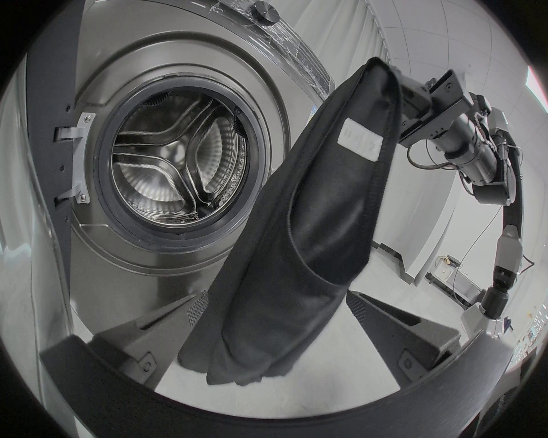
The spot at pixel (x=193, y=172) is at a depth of 495 mm.
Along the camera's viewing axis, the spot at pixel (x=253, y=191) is 354 mm out.
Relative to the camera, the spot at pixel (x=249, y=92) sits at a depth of 229 mm.
